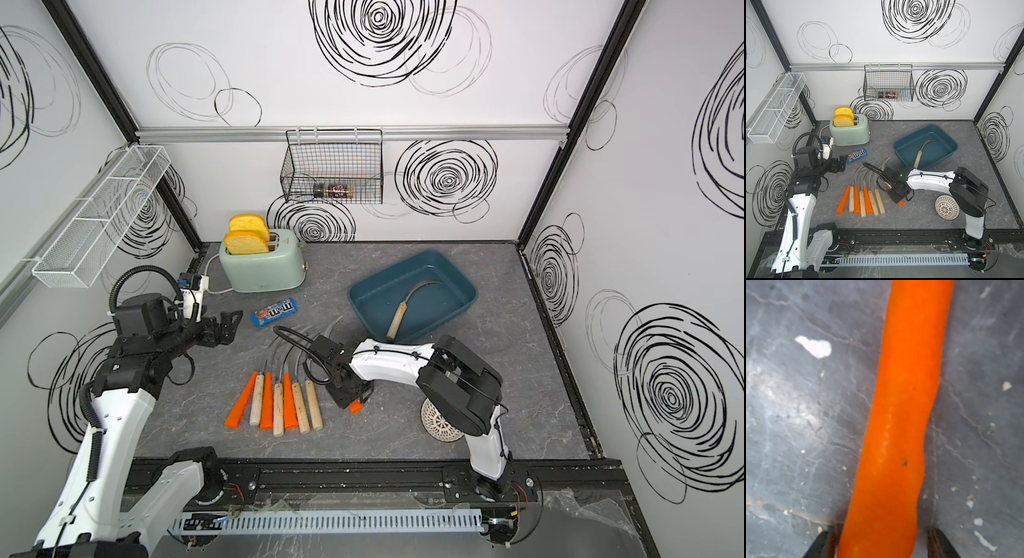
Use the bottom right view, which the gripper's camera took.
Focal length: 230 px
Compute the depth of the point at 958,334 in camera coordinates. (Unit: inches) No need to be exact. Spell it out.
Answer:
Three inches.
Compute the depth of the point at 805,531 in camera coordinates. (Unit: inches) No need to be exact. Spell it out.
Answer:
Four inches.
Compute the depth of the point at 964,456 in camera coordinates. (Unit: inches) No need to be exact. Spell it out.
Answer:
Three inches.
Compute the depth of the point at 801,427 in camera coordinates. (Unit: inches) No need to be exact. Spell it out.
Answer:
Three inches.
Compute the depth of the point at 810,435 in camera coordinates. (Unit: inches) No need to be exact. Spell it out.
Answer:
Three inches.
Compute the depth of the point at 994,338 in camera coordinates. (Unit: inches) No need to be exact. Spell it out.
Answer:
Three inches.
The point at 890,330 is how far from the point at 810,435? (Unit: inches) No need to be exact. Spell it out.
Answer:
Two inches.
